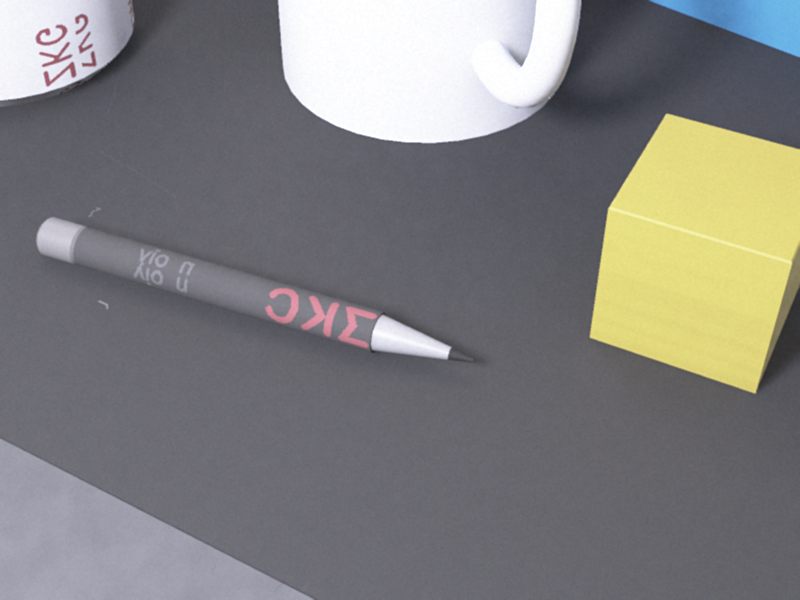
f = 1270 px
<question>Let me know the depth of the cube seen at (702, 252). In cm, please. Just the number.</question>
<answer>25.9</answer>
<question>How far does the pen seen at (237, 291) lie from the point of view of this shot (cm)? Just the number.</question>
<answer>28.8</answer>
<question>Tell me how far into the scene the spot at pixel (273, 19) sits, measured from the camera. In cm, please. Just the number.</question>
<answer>39.1</answer>
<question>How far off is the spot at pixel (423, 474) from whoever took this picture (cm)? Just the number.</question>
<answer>26.0</answer>
